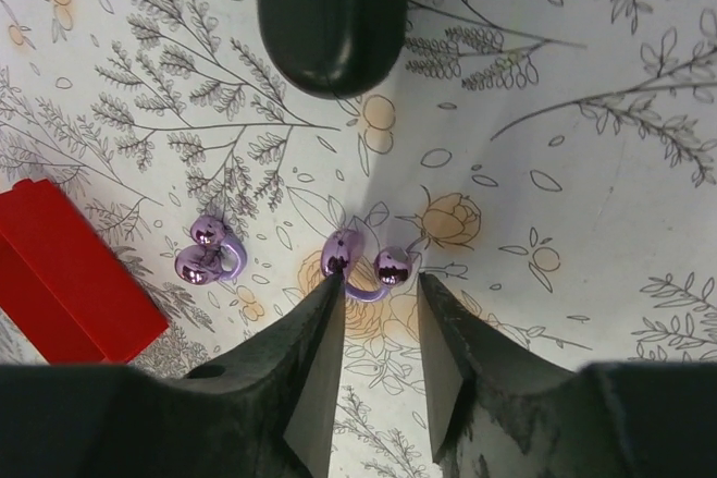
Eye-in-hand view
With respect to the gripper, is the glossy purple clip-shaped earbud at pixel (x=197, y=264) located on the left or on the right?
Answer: For the glossy purple clip-shaped earbud at pixel (x=197, y=264), it's left.
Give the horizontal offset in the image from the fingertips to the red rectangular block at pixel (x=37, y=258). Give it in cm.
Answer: About 15.7 centimetres left.
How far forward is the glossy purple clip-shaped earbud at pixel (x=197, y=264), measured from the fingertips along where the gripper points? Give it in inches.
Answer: Still 1.1 inches.
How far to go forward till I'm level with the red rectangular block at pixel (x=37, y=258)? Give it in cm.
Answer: It's 4.3 centimetres.
